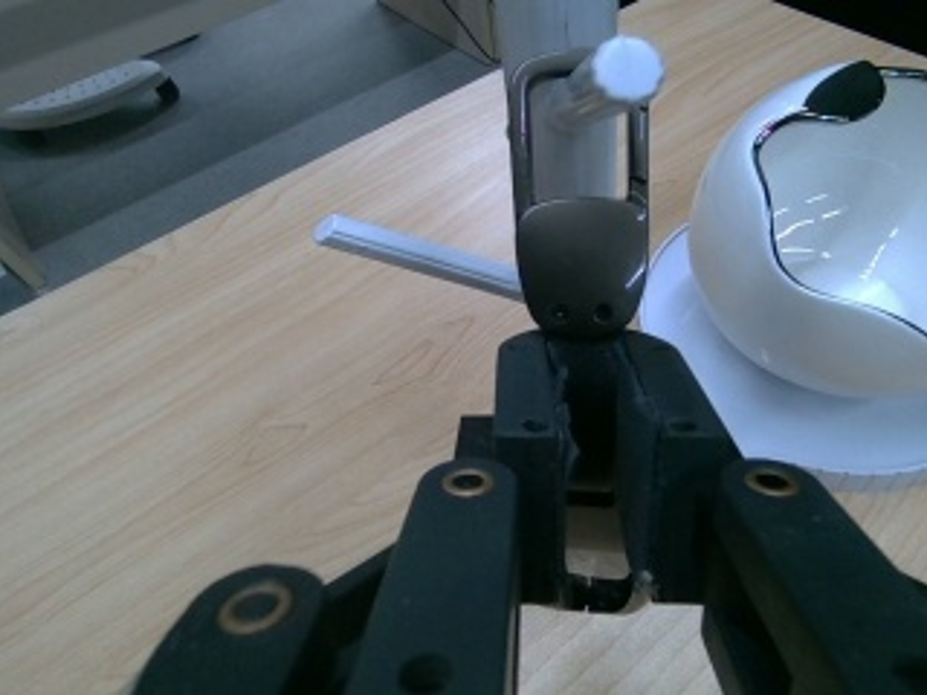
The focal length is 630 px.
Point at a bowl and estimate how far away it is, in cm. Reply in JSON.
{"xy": [873, 224], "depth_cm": 28.5}
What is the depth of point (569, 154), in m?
0.103
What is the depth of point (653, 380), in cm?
9.4
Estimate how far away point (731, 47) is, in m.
0.467
